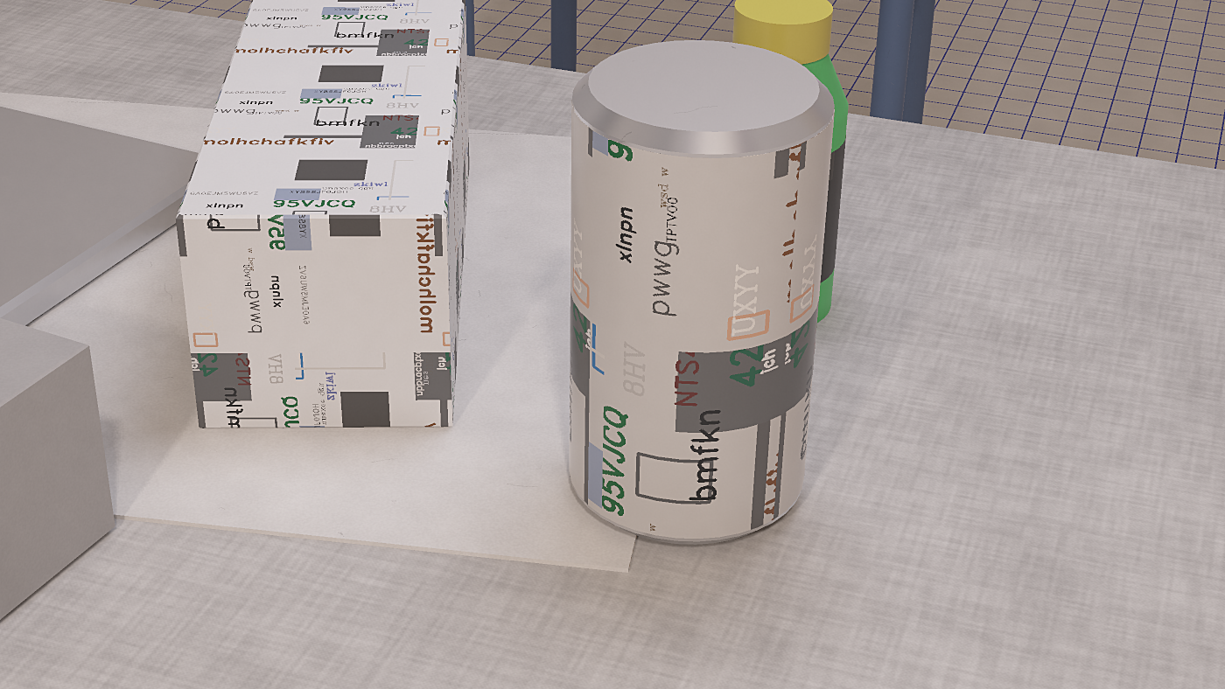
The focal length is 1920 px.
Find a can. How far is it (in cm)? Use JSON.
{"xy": [695, 285], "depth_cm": 47.4}
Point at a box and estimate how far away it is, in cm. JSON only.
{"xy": [331, 219], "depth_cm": 52.9}
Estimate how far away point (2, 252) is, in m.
0.630
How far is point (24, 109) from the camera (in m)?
0.756
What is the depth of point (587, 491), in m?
0.524
